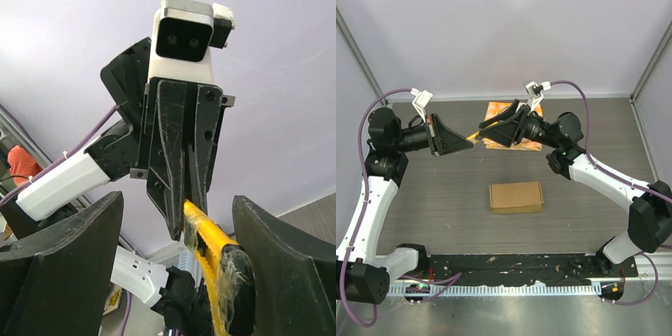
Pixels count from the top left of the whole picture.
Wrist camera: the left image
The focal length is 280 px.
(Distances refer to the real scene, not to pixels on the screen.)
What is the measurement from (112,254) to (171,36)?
0.545 ft

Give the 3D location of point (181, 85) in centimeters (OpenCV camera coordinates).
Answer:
(1.0, -6.5, 21.7)

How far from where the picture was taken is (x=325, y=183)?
2.247 ft

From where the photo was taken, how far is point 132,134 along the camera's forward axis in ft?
1.041

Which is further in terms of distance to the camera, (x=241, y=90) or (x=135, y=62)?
(x=241, y=90)

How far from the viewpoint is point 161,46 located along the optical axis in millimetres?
219

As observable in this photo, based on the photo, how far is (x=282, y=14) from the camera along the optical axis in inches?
21.22

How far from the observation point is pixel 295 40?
21.89 inches

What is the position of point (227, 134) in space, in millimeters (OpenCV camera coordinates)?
(148, -83, 678)

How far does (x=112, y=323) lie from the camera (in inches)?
29.98

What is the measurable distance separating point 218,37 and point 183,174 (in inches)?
4.52

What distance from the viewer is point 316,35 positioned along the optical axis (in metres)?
0.545

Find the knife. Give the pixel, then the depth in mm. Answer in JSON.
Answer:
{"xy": [219, 269], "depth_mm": 102}

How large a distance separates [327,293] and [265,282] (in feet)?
0.122

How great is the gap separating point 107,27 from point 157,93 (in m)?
0.469

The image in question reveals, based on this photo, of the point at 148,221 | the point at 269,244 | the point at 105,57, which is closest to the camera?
the point at 269,244

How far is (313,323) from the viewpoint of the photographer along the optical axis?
0.063 metres

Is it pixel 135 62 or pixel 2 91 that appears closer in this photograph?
pixel 135 62
